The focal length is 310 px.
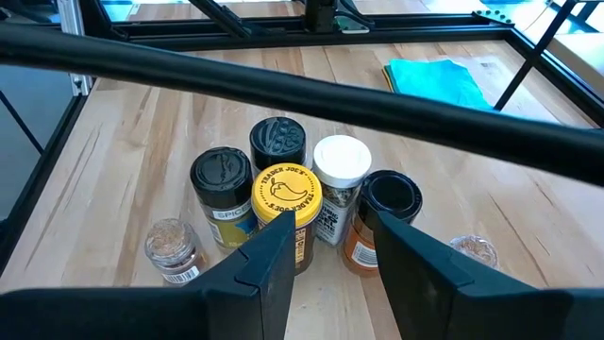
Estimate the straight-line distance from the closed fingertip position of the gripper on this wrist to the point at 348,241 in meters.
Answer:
0.160

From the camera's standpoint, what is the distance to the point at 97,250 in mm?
287

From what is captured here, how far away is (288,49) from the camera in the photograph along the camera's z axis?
1.748ft

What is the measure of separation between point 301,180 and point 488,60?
19.89 inches

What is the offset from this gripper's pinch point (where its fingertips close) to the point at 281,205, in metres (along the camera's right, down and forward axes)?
(-0.028, 0.004, 0.093)

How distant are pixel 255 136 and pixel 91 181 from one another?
227mm

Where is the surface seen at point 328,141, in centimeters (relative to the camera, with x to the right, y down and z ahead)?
(1.7, -2.4, 24.1)

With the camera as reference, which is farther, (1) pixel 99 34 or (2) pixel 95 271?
(1) pixel 99 34

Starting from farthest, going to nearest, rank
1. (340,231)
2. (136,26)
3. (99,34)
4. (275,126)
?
(136,26)
(99,34)
(340,231)
(275,126)

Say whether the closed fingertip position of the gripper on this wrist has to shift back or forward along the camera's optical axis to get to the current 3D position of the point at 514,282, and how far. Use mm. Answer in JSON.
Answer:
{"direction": "back", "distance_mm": 50}

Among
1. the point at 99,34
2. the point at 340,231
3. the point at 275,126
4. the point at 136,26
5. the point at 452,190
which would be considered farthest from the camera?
the point at 136,26

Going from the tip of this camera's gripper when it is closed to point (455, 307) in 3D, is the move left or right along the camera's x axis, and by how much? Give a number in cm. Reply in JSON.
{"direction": "right", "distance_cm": 1.7}

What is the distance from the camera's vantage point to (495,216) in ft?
1.090

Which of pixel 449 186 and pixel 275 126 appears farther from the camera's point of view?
pixel 449 186

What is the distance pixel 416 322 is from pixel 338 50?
1.736 ft

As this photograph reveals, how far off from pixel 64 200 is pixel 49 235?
4.1 centimetres

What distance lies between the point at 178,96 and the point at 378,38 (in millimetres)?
364

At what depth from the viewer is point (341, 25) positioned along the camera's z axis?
1.804 feet

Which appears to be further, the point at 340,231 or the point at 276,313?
the point at 340,231

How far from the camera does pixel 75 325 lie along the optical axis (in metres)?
0.035

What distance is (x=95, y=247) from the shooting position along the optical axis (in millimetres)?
288

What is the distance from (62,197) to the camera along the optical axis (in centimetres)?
32.2

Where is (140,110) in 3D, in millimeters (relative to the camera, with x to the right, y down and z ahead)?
(-230, -84, 415)

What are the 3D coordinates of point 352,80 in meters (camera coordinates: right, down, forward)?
(0.070, -0.143, 0.482)

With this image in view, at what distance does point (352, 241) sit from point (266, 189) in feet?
0.296

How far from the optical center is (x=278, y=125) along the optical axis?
0.806 ft

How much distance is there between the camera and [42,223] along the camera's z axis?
302mm
